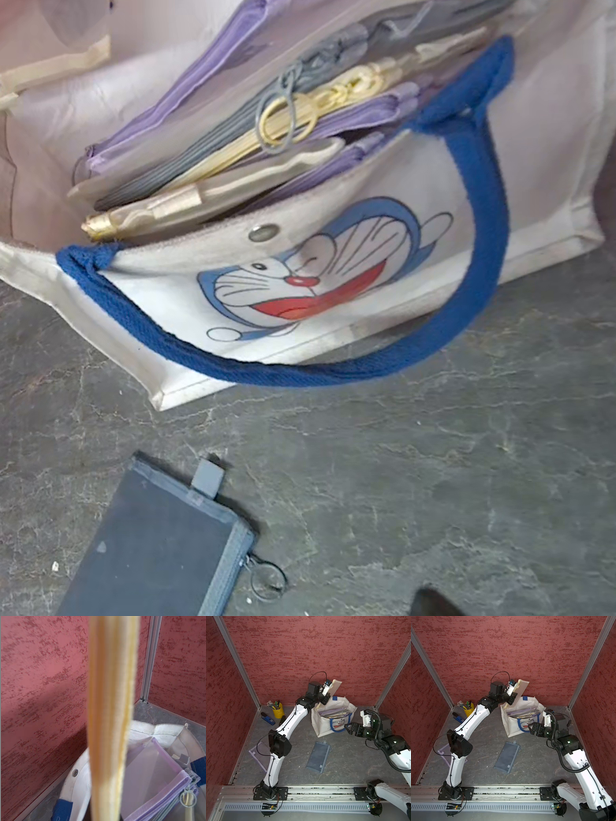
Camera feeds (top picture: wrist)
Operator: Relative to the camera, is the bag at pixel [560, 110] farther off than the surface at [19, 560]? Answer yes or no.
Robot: no
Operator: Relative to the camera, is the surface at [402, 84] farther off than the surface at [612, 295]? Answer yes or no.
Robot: no
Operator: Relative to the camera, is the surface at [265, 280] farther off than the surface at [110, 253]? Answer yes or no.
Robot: yes
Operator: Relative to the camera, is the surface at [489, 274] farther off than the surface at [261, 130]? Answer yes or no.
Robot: yes
